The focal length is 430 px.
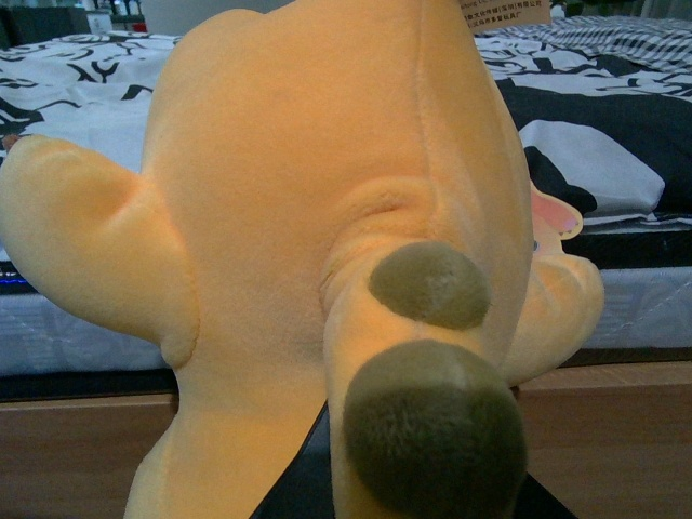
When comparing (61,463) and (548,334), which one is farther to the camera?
(61,463)

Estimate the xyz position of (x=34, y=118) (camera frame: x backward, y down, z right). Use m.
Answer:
(-0.360, -0.123, -0.264)

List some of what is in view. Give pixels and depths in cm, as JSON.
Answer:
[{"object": "orange-yellow plush toy", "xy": [325, 216], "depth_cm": 9.4}]

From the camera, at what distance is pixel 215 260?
4.21 inches

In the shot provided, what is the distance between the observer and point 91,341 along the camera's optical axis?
225 millimetres

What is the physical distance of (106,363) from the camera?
9.14 inches

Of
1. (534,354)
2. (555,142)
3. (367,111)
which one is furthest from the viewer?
(555,142)

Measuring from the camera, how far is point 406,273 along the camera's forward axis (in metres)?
0.064

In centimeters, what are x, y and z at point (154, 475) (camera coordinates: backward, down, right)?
(-13.1, 6.5, -5.9)

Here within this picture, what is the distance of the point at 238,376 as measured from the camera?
10.8 centimetres

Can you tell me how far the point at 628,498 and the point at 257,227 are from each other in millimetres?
331

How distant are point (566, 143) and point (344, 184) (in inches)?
7.43

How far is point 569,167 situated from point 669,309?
0.100m

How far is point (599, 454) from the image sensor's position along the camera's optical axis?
0.877 feet

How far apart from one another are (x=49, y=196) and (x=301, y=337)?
76 mm

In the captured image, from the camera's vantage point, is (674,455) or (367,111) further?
(674,455)

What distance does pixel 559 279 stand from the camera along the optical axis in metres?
0.146

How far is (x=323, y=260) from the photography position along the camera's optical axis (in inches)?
3.70
